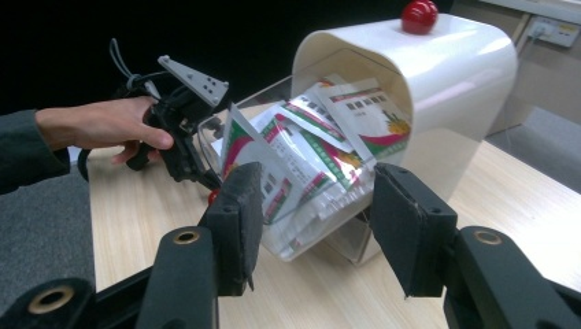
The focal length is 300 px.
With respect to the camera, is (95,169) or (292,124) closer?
(292,124)

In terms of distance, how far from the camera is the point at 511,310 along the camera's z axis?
49 mm

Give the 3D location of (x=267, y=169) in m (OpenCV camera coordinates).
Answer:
(-0.014, 0.003, 0.190)

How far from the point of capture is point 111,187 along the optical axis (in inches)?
14.49

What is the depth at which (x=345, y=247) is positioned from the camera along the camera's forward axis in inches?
11.10

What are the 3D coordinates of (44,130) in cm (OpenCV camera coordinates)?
(-25.2, -3.4, 30.4)

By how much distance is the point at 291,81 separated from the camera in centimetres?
27.3

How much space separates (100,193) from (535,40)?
1.66m

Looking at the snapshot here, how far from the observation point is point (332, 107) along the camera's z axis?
232 millimetres

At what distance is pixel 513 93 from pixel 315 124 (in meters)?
1.59

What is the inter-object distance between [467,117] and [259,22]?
632 millimetres

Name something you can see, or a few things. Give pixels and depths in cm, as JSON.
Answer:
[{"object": "packets", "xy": [308, 150], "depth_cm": 21.6}]

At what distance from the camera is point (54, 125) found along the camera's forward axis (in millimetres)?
305

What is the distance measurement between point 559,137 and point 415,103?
2149mm

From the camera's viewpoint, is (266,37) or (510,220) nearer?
(510,220)

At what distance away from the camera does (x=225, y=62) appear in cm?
74.6

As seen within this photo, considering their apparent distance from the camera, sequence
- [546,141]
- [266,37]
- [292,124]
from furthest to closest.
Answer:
[546,141] > [266,37] > [292,124]

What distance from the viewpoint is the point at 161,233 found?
32.0 centimetres
